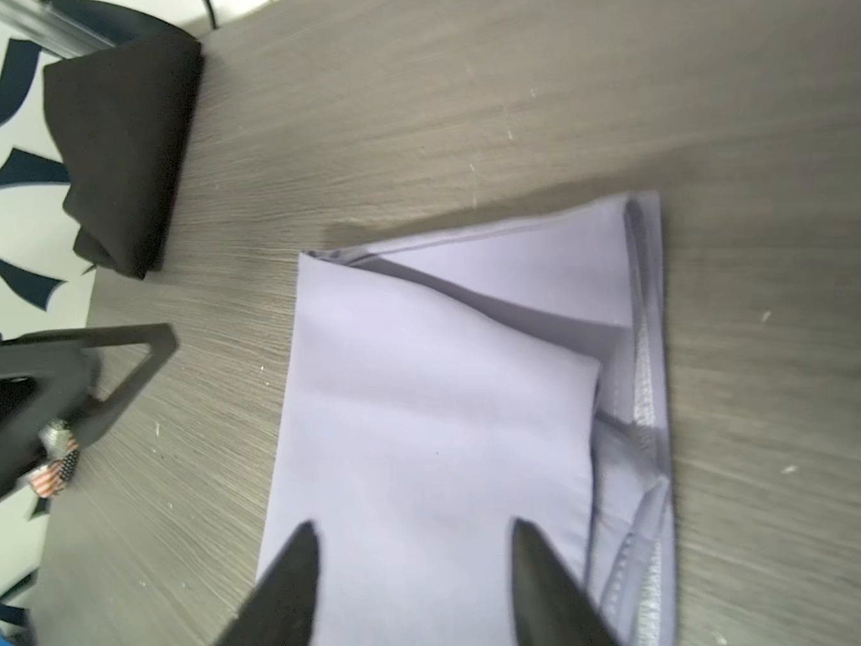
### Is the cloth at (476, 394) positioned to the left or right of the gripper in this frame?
right

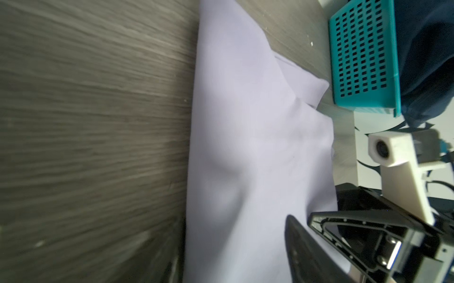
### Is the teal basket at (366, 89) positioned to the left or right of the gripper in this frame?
right

